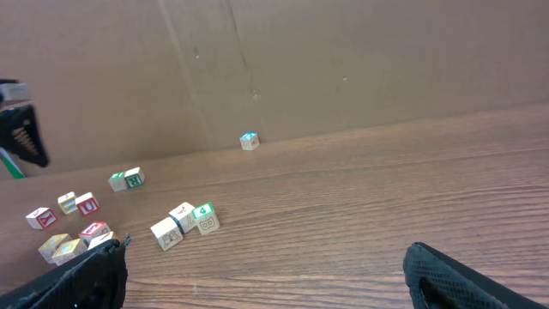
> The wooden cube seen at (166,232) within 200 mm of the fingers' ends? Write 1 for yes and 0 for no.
0
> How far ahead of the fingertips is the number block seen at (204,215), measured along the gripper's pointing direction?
about 25 cm
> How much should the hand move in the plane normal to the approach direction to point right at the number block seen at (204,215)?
10 cm left / 17 cm down
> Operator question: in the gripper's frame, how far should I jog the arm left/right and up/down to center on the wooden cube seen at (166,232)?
15 cm left / 19 cm down
